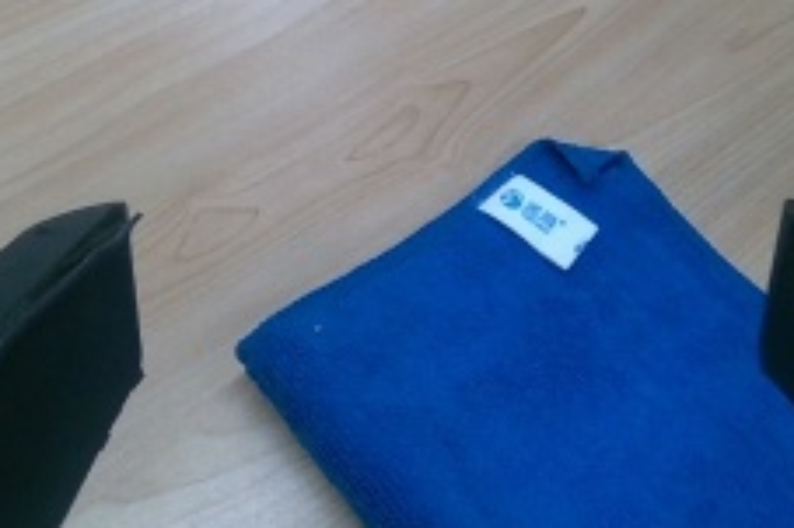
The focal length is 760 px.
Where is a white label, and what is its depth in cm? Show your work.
Position in the image: (540, 218)
Edge pixels: (500, 189), (582, 249)
Span in the image = sqrt((582 - 500)^2 + (249 - 189)^2) = 102 px
True span ≈ 3.3 cm
Distance = focal length * true span / span in the image = 760 * 3.3 / 102 = 24.6 cm
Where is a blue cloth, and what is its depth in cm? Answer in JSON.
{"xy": [533, 410], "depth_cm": 22.2}
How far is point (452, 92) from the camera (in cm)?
29.3
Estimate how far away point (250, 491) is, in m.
0.21
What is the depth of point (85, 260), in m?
0.08
